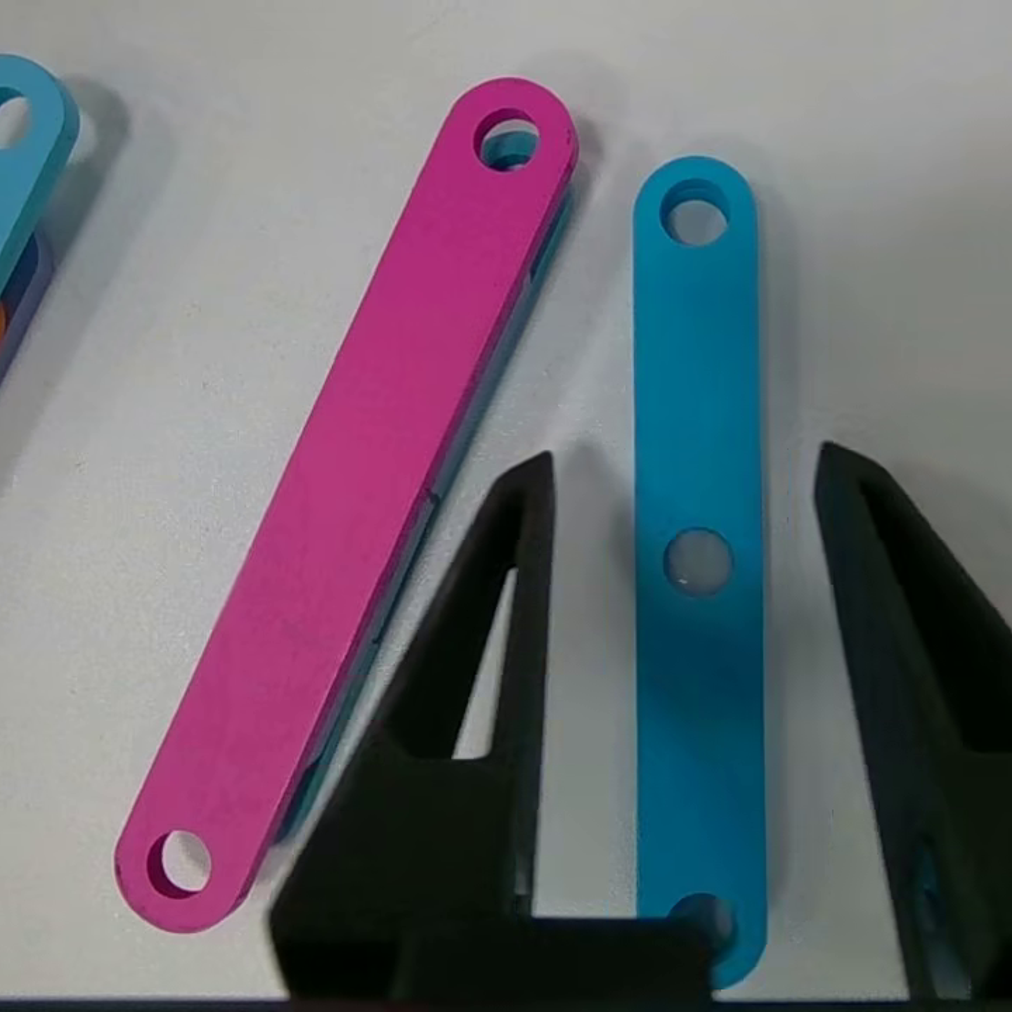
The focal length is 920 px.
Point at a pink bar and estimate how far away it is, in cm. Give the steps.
Pixel: (370, 464)
Opposite edges: (166, 931), (545, 87)
Apparent span = sqrt((545 - 166)^2 + (931 - 87)^2) = 925 px
Physical span ≈ 13.0 cm
Distance from the camera = focal length * physical span / apparent span = 920 * 13.0 / 925 = 12.9 cm
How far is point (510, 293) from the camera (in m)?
0.129
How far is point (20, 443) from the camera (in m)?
0.147
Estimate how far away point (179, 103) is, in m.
0.149
